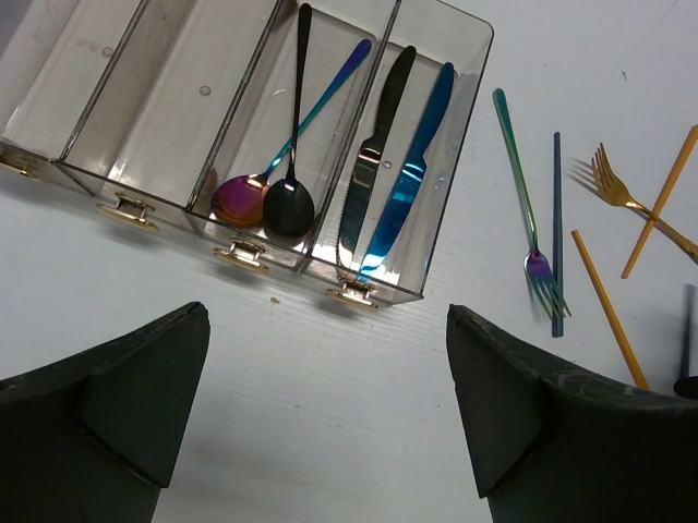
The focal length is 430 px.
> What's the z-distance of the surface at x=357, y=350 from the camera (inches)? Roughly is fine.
About 13 in.
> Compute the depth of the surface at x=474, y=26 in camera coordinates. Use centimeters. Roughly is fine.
About 33 cm.
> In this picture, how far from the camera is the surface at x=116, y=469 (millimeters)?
About 91 mm.
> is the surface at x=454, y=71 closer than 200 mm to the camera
Nope.
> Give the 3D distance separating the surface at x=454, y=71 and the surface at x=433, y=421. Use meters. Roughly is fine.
About 0.30 m.
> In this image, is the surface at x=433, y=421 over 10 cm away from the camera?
Yep.
